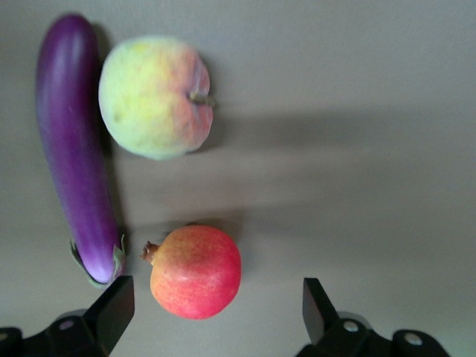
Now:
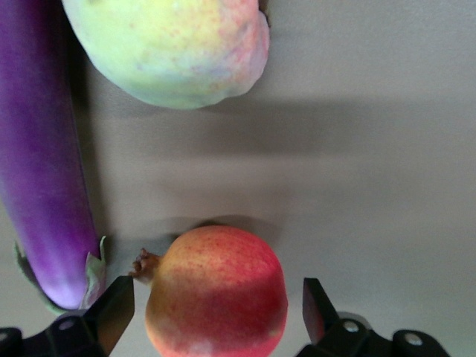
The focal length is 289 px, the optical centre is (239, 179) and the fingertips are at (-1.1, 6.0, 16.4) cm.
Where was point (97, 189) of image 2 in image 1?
[118, 204]
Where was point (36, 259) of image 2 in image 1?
[83, 249]
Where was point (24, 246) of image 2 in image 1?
[76, 241]
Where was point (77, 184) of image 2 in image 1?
[107, 202]
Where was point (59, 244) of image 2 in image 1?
[96, 239]
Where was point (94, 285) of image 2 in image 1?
[118, 267]
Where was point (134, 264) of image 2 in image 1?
[143, 250]
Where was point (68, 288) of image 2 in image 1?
[102, 268]
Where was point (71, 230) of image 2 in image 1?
[103, 230]
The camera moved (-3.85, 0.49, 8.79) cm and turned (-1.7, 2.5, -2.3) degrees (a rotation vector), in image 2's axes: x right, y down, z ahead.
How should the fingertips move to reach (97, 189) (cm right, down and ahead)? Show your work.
Same point in image 1: (118, 204)
Lens distortion: small
With the camera's turn undone = (118, 204) rotated by (1.7, -2.5, 2.3) degrees = (102, 191)
Shift in x = 102 - 97 = 5 px, too small to triangulate
Depth by eye ≈ 17.0 cm
Right of the camera = (x - centre x) · depth / focal length = (97 - 239) · 17.0 / 289 = -8.4 cm
Down from the camera = (y - centre y) · depth / focal length = (189 - 179) · 17.0 / 289 = 0.6 cm
Offset = (right, down, depth) - fingertips = (-8.4, 0.6, 17.0) - (-1.1, 6.0, 16.4) = (-7.3, -5.4, 0.6) cm
Between the fingers? no
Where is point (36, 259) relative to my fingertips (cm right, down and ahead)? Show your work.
Same point in image 1: (83, 249)
Lens distortion: small
With the camera's turn undone = (83, 249) rotated by (1.7, -2.5, 2.3) degrees = (65, 235)
Shift in x = 65 - 36 = 29 px
Pixels from centre = 65 - 239 = -174 px
Depth = (focal length · move right - pixels from centre · move ahead) / shift = (289 · (-3.85) - (-174) · 8.79) / 29 = (-1112.65 - (-1529.46)) / 29 = 416.81 / 29 = 14.4 cm
Right of the camera = (x - centre x) · depth / focal length = (36 - 239) · 14.4 / 289 = -10.1 cm
Down from the camera = (y - centre y) · depth / focal length = (259 - 179) · 14.4 / 289 = 4.0 cm
Offset = (right, down, depth) - fingertips = (-10.1, 4.0, 14.4) - (-1.1, 6.0, 16.4) = (-9.0, -2.0, -2.0) cm
Between the fingers? no
